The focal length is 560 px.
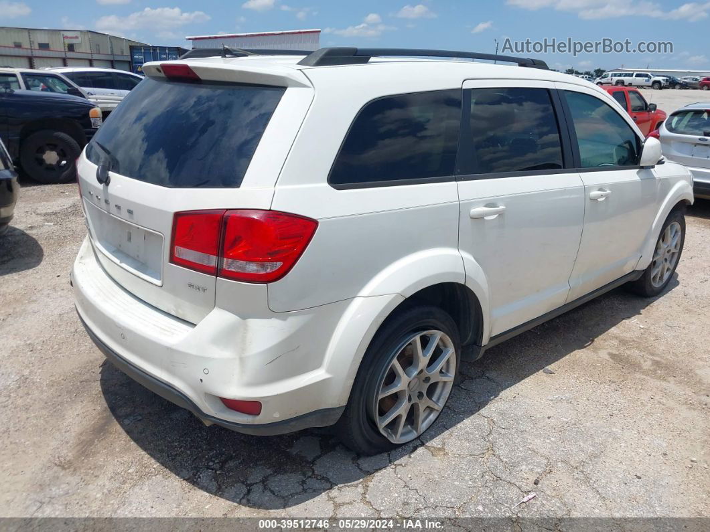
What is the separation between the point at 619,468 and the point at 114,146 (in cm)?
298

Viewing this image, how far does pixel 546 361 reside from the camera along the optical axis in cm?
387

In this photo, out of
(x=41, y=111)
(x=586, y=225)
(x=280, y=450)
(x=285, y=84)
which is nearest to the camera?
(x=285, y=84)

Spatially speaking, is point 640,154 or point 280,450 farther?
point 640,154

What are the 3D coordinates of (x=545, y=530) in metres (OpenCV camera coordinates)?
(0.82, 1.14, 2.39)

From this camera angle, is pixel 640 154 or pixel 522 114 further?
pixel 640 154

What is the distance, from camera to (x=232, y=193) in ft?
6.96

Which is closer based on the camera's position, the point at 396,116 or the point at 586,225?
the point at 396,116

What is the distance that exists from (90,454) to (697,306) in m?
4.89

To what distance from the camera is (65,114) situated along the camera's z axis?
8.40 m

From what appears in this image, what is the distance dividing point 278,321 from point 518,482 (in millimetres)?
1460

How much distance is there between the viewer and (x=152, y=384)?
7.75 feet

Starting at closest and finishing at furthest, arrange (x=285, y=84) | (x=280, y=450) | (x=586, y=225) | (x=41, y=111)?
1. (x=285, y=84)
2. (x=280, y=450)
3. (x=586, y=225)
4. (x=41, y=111)

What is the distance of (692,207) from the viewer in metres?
8.84

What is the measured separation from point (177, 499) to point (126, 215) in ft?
4.20

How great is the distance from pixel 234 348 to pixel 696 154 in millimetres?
8223

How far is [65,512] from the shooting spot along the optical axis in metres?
2.37

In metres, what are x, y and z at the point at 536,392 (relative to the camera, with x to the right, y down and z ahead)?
(1.13, 0.79, 3.46)

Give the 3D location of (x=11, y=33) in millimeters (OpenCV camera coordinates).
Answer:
(-28912, -19593, 46749)

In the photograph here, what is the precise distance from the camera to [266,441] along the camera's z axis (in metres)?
2.87

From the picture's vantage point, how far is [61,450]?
2740 mm

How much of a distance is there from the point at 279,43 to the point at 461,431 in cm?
1371

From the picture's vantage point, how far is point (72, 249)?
18.5 ft
